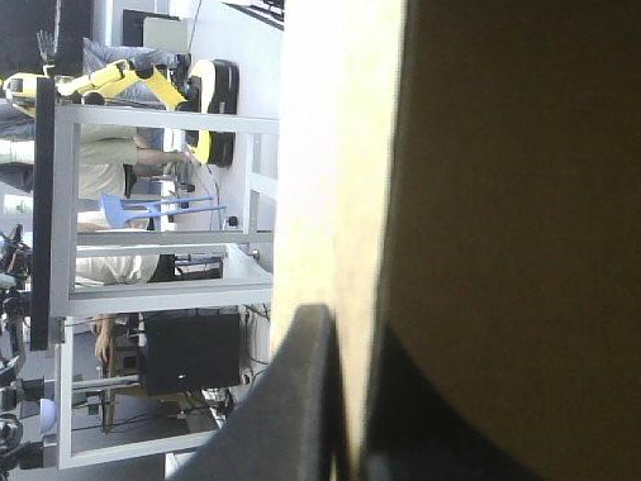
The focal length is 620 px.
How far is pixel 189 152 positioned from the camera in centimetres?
526.3

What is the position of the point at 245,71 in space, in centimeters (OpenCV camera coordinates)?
(-54.6, -122.5, 446.0)

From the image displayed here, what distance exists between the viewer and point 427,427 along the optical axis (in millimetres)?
77

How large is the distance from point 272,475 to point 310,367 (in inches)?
1.02

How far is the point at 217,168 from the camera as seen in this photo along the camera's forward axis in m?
5.07

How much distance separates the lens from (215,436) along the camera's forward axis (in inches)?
3.07

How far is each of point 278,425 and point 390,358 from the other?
0.02 m

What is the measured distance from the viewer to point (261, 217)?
160.83 inches

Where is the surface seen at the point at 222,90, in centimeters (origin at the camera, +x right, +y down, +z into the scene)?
(-75.6, -115.7, 475.7)

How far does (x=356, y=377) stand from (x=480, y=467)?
0.088 ft

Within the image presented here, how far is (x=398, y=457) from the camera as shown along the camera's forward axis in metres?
0.07

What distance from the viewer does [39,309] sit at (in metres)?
1.41

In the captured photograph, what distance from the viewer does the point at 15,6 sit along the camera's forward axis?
4487 millimetres

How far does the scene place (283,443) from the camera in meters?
0.07

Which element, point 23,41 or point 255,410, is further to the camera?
point 23,41

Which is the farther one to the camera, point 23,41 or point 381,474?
point 23,41

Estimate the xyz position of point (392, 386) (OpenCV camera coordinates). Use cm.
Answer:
(1.0, 2.0, 8.7)

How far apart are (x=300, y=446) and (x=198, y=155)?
16.952ft
